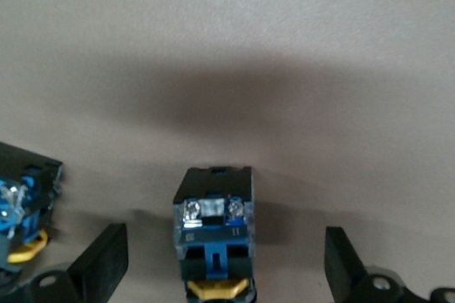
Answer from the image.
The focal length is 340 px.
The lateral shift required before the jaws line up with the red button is 3 millimeters left.
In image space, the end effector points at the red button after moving up.
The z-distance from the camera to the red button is 126 millimeters.
